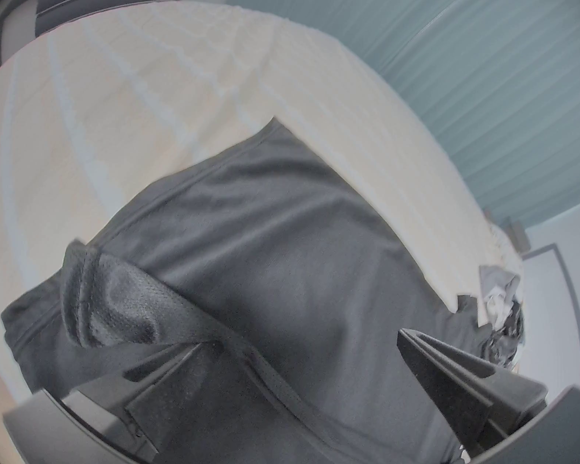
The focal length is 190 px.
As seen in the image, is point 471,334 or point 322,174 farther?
point 471,334

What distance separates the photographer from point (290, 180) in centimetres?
17.0

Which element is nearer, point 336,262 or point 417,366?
point 417,366

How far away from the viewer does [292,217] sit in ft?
0.511

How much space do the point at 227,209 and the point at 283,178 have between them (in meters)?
0.060

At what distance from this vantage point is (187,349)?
0.068m

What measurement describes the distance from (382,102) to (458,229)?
1.513 ft

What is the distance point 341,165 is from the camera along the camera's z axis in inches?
8.92

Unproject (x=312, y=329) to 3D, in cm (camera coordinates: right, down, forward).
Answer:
(1.5, 7.0, 12.7)

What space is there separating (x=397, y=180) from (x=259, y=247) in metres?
0.283

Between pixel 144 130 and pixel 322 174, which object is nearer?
pixel 144 130

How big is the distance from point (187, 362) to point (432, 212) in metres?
0.447

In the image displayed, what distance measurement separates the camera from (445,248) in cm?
30.6

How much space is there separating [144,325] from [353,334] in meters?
0.146

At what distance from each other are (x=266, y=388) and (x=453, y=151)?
1647 mm

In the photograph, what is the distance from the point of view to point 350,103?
343 millimetres

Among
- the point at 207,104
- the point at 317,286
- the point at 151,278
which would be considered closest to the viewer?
the point at 151,278

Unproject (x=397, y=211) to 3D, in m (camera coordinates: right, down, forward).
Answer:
(0.157, -0.031, 0.254)

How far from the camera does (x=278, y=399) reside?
0.096m

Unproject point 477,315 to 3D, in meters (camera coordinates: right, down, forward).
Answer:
(0.396, 0.174, 0.269)

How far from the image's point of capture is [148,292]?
0.295 feet

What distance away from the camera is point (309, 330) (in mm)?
125

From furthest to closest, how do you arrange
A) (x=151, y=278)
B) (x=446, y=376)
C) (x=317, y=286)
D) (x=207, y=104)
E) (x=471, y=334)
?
(x=471, y=334), (x=207, y=104), (x=317, y=286), (x=151, y=278), (x=446, y=376)
